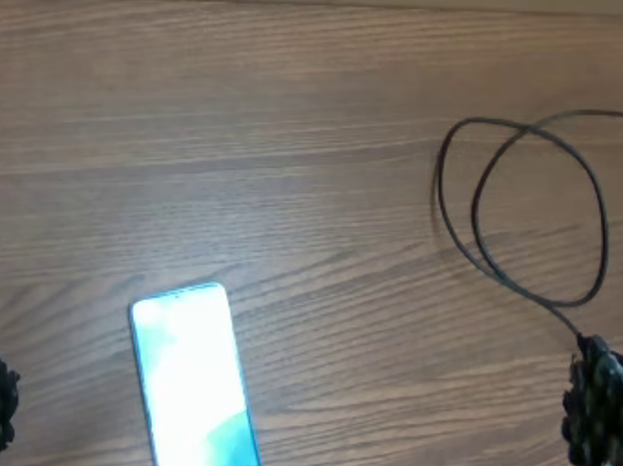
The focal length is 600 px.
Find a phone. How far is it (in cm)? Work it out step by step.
Pixel: (207, 457)
Endpoints: (145, 402), (244, 384)
Apparent size = sqrt((244 - 145)**2 + (402 - 384)**2) = 101 px
Physical size ~ 7.5 cm
Distance from the camera = focal length * physical size / apparent size = 600 * 7.5 / 101 = 44.6 cm
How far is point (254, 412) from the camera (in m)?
0.469
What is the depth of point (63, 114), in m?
0.498
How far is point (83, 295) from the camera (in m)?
0.458
